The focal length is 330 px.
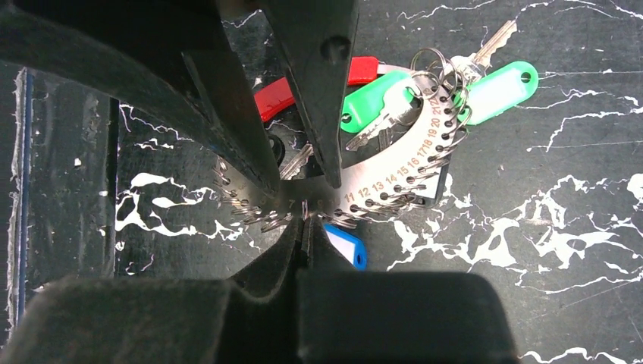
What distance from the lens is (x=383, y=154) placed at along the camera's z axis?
0.16 metres

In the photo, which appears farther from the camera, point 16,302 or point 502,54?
point 16,302

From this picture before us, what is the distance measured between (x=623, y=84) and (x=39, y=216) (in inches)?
14.82

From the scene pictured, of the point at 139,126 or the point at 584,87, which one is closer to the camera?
the point at 584,87

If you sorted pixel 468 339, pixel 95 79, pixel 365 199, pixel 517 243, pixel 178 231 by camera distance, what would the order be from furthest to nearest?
1. pixel 178 231
2. pixel 517 243
3. pixel 365 199
4. pixel 95 79
5. pixel 468 339

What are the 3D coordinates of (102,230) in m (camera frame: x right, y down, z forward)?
(-0.150, 0.031, 0.223)

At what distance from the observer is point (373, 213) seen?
7.07 inches

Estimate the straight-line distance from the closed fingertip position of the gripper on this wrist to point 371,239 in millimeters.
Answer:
61

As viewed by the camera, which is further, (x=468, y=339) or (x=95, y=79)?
(x=95, y=79)

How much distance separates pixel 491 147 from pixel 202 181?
17.7 cm

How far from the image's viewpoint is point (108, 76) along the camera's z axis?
7.8 centimetres

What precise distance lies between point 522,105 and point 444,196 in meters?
0.07

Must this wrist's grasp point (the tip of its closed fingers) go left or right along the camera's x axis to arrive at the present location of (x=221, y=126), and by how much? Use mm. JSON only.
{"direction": "left", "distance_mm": 25}

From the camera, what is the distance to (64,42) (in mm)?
62

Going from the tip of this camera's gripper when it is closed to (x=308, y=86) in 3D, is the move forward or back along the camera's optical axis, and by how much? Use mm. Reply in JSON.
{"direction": "back", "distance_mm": 53}

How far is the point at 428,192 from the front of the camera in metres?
0.17

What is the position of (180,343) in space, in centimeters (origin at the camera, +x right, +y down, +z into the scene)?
(-1.3, 1.4, 2.9)

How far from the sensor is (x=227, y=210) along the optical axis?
0.683 feet

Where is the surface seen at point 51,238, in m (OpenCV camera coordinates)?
(-0.190, 0.037, 0.228)

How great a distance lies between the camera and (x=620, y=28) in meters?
0.18

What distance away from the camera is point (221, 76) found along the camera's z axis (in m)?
0.11

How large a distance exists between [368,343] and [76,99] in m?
0.27

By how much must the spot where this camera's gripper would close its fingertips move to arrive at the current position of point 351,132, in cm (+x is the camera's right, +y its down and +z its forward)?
(2.4, -4.7, 3.5)

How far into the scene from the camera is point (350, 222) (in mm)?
170

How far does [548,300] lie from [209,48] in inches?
8.25

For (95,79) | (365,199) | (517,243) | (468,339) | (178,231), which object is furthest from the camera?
(178,231)

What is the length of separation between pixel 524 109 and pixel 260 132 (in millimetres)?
149
